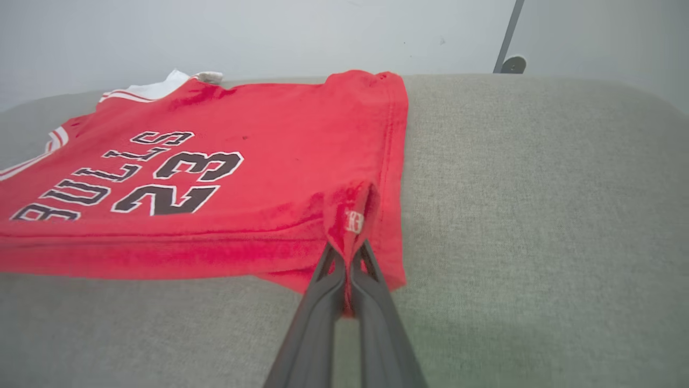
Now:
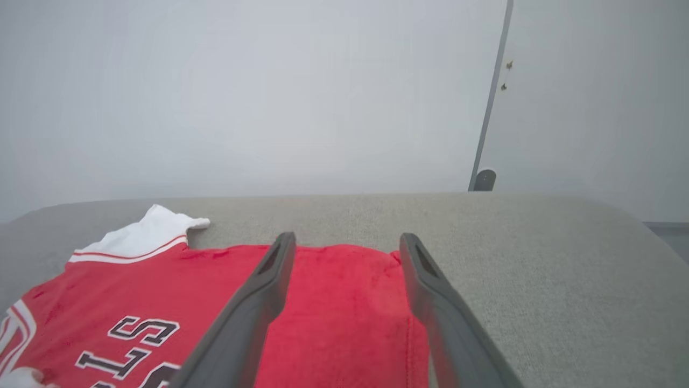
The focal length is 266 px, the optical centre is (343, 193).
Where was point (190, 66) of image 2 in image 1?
out of view
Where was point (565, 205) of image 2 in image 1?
[602, 90]
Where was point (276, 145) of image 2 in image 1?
[266, 19]
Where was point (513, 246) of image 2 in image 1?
[530, 130]
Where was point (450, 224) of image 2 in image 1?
[460, 105]
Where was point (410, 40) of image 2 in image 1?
out of view
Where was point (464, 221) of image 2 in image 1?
[478, 102]
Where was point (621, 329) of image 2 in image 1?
[635, 220]
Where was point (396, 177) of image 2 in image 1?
[408, 62]
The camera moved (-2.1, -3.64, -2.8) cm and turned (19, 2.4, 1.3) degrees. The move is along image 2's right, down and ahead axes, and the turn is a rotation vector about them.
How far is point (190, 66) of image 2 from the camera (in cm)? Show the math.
Same point in image 1: out of view, so can't triangulate
Estimated depth: about 47.6 cm
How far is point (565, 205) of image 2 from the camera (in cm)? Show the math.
Same point in image 1: (602, 90)
Lens distortion: too large to triangulate
Estimated depth: about 34.7 cm
